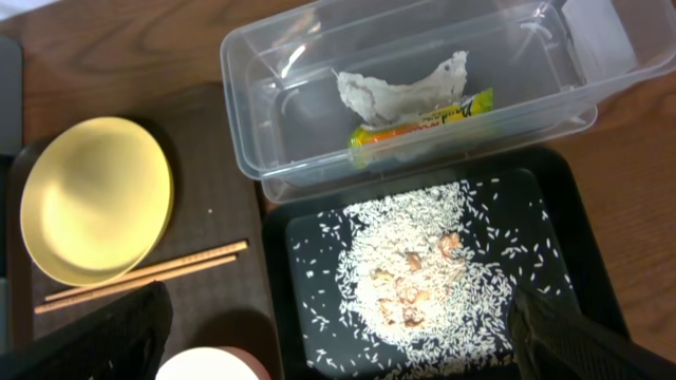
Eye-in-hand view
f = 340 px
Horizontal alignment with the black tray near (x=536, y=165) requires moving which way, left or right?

right

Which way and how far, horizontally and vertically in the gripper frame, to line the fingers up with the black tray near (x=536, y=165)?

right 17.9 centimeters / down 3.7 centimeters

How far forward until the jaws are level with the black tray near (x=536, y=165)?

21.7 centimeters

